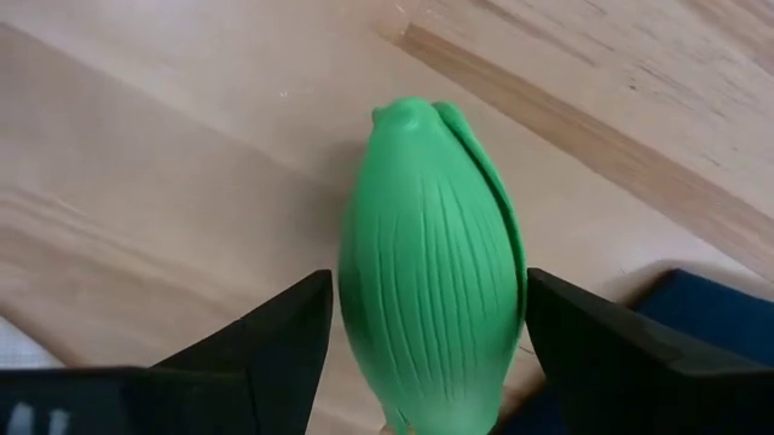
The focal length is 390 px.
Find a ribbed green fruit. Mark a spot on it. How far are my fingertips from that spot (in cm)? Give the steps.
Where the fingertips would meet: at (432, 285), depth ~ 10.9 cm
Ribbed green fruit: at (433, 271), depth ~ 8.6 cm
Forward = object depth - fingertip depth = 8.6 - 10.9 = -2.3 cm
Right of the fingertips ~ -0.2 cm
Down from the fingertips ~ -0.7 cm
Straight-line distance = sqrt(forward**2 + right**2 + down**2) = sqrt((-2.3)**2 + (-0.2)**2 + (-0.7)**2) = 2.4 cm
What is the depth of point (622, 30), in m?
0.100
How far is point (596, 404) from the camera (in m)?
0.073
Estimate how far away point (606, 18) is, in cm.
9.9
